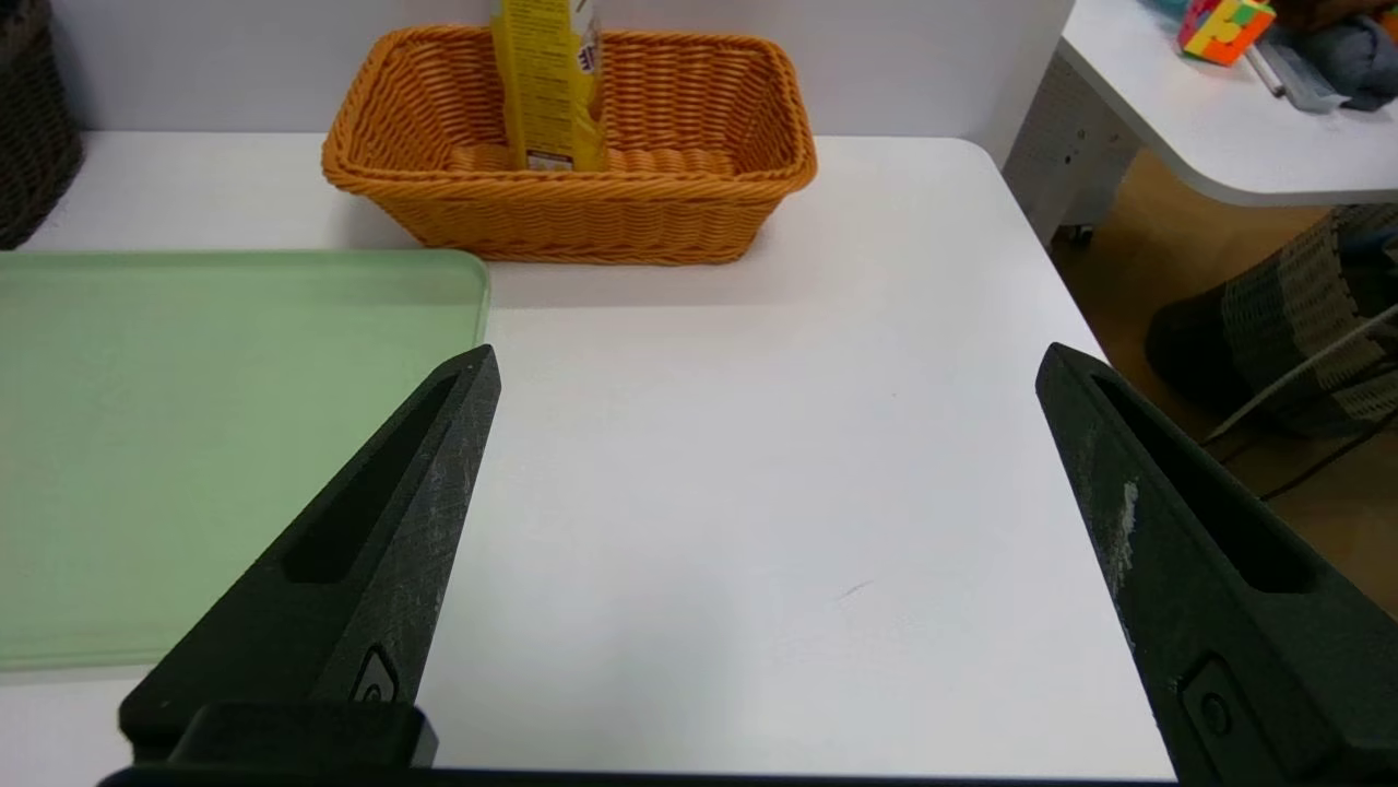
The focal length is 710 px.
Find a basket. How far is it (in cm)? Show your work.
Pixel: (591, 207)
Endpoints: (326, 138), (815, 152)
Span in the image = √((815 - 326)² + (152 - 138)²) = 489 px
True span ≈ 29.2 cm
Depth = focal length × true span / span in the image = 710 × 29.2 / 489 = 42.4 cm
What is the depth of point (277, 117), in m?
0.561
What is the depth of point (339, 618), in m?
0.068
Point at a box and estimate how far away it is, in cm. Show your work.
Pixel: (546, 87)
Endpoints: (502, 85), (596, 84)
Span in the image = √((596 - 502)² + (85 - 84)²) = 94 px
True span ≈ 5.7 cm
Depth = focal length × true span / span in the image = 710 × 5.7 / 94 = 43.1 cm
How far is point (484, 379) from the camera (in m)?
0.112
